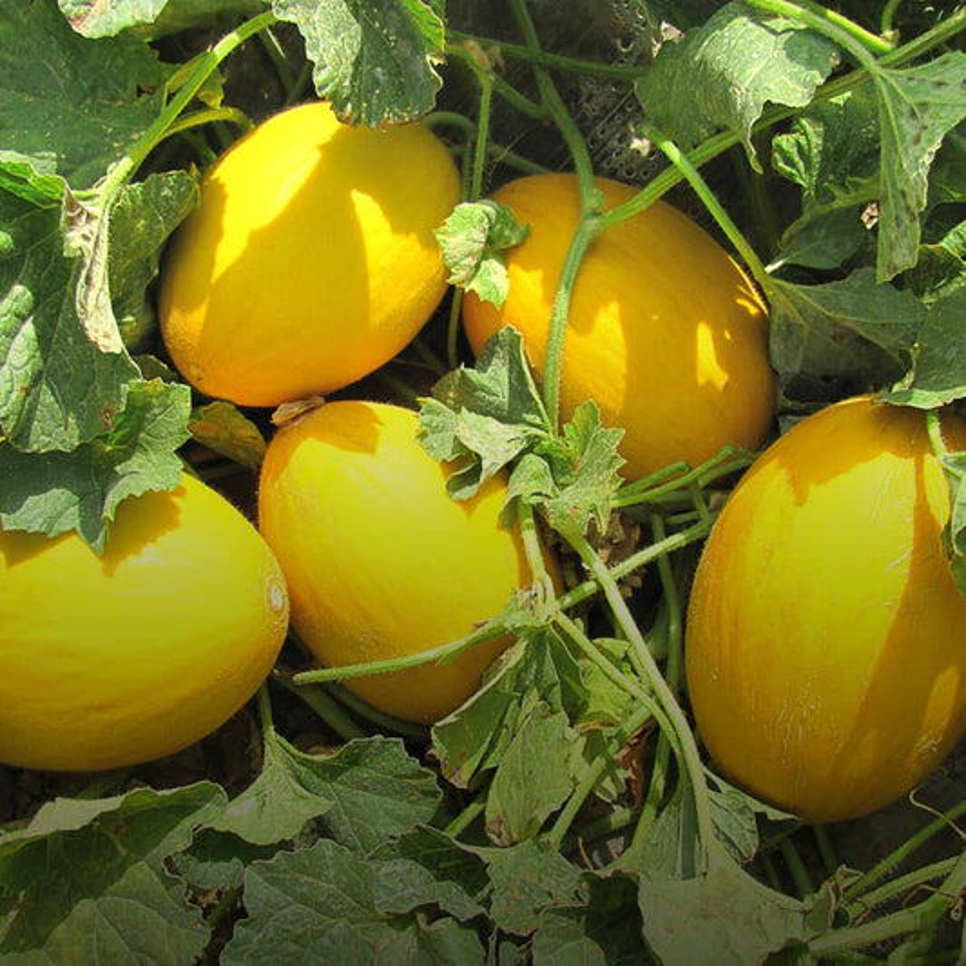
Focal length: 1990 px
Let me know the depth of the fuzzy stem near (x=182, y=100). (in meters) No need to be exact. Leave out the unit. 1.18
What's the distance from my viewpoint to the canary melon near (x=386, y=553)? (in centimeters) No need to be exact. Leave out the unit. 123
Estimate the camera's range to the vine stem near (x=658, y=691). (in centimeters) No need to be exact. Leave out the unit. 120
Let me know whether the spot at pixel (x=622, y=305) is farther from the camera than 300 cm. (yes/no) No.
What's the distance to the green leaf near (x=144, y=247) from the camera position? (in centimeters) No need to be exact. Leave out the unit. 122
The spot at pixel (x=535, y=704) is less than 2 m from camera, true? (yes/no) Yes.
